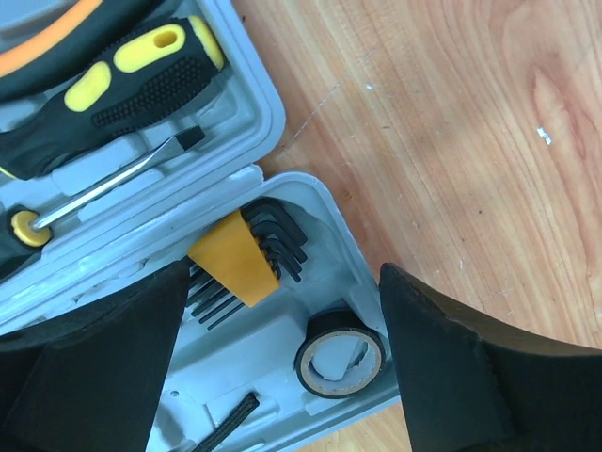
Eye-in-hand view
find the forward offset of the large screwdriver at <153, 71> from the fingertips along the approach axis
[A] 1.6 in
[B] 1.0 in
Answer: [B] 1.0 in
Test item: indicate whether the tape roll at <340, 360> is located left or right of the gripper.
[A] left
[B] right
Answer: [B] right
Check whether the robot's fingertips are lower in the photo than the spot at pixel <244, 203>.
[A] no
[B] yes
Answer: [B] yes
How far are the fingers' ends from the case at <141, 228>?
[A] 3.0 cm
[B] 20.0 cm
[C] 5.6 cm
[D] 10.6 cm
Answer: [C] 5.6 cm
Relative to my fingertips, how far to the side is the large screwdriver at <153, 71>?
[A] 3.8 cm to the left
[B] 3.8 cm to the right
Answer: [A] 3.8 cm to the left
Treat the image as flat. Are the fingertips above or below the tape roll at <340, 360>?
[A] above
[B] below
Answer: [A] above
